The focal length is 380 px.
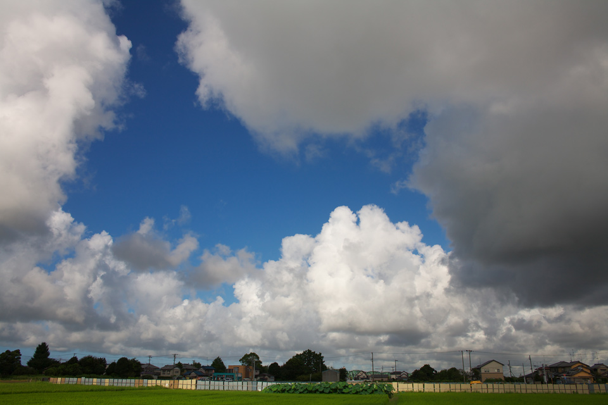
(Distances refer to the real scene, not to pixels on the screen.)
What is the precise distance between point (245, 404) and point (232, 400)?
6.49 m

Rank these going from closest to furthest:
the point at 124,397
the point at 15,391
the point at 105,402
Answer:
the point at 105,402 < the point at 124,397 < the point at 15,391

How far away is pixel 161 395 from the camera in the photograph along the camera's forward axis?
48750mm

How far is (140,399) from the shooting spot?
39.4 meters

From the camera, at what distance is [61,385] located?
69.2 metres

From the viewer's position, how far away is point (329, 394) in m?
58.4

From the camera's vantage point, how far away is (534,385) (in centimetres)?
7062

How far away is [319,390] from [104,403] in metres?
35.7

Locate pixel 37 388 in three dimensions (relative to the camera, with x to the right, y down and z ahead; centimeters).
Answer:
(-4043, 2825, 5706)

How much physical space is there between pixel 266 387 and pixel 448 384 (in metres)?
34.9

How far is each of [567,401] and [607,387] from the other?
37916mm

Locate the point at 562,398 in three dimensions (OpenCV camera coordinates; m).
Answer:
(32.75, 24.81, 47.69)

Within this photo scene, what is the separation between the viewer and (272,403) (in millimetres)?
37625

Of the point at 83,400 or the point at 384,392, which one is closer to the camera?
the point at 83,400

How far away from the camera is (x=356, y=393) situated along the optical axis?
2276 inches

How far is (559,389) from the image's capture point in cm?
6975

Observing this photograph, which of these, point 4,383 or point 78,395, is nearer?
point 78,395

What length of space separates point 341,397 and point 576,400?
91.1ft

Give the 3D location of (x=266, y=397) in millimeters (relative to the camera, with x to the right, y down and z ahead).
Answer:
(-4673, 24230, 46719)

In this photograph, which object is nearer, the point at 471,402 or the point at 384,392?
the point at 471,402

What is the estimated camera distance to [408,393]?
6600 centimetres

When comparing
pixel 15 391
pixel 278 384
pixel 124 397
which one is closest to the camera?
pixel 124 397

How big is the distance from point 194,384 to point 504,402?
200ft
